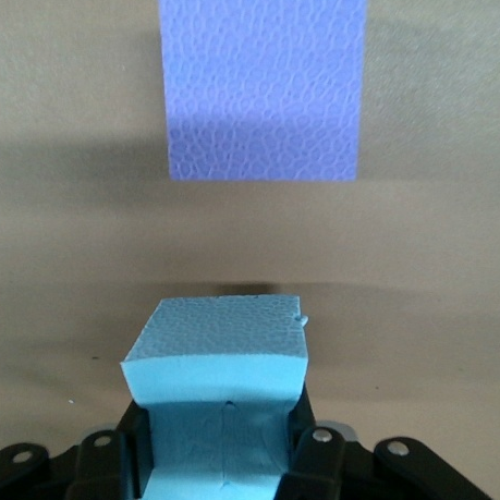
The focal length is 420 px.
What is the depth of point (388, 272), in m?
0.201
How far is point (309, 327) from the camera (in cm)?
21.3
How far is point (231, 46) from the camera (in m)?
0.122
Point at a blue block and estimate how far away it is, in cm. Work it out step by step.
Position in the image: (263, 68)
Edge pixels: (165, 86), (361, 86)
Span in pixels = 361 - 165 = 196 px
True span: about 5.8 cm
Depth = focal length * true span / span in pixels = 420 * 5.8 / 196 = 12.4 cm
